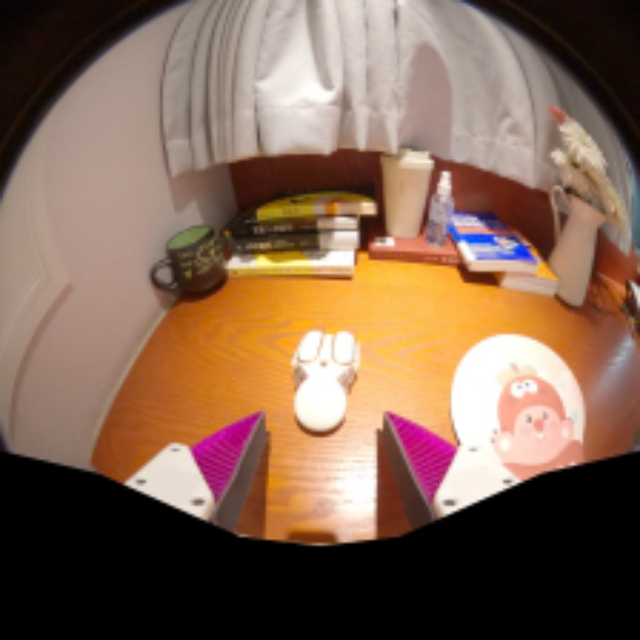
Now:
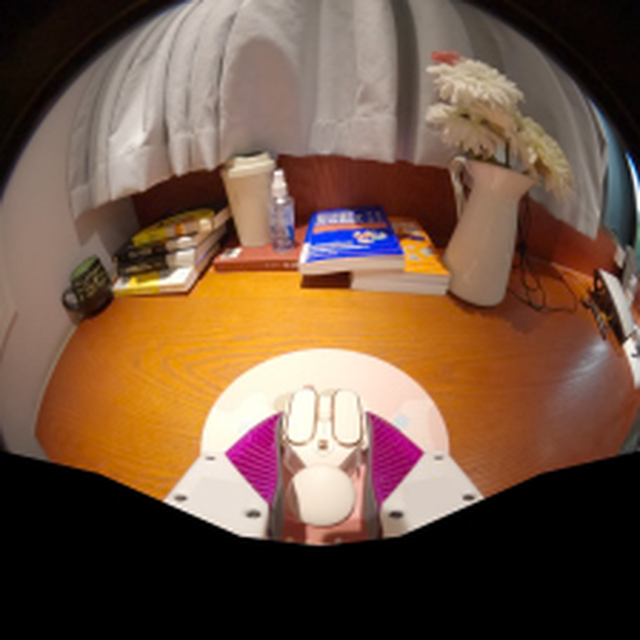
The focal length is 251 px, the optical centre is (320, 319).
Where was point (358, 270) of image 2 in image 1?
[510, 271]
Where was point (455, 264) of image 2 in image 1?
[561, 273]
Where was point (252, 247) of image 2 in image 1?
[405, 238]
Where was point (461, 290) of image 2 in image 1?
[563, 293]
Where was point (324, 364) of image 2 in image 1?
[513, 347]
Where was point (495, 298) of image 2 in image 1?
[579, 301]
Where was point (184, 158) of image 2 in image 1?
[366, 134]
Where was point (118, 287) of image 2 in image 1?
[236, 265]
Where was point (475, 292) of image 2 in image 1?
[572, 296]
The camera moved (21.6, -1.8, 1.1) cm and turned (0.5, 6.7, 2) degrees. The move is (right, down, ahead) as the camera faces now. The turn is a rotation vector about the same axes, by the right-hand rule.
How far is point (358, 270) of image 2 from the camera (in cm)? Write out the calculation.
In image 1: (510, 271)
Lens distortion: too large to triangulate
Depth by eye ≈ 33.4 cm
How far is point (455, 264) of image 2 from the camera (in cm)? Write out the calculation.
In image 1: (561, 273)
Lens distortion: too large to triangulate
Depth by eye ≈ 33.0 cm
